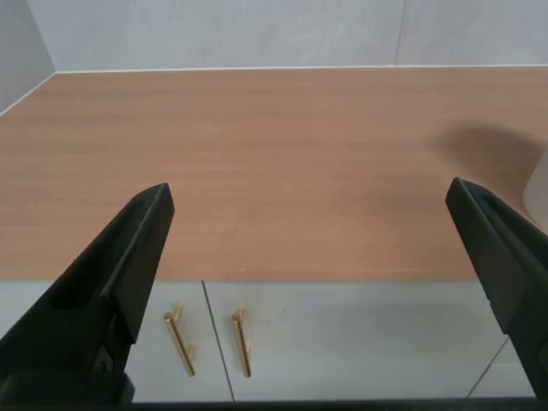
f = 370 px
- What's the distance to the spot at (x=159, y=81) from the camera position?
- Somewhere near 32.8 inches.
- What distance separates the spot at (x=453, y=117) from the camera?
- Looks like 26.0 inches.
- From the camera, how far is the spot at (x=62, y=243)?
- About 16.8 inches from the camera.
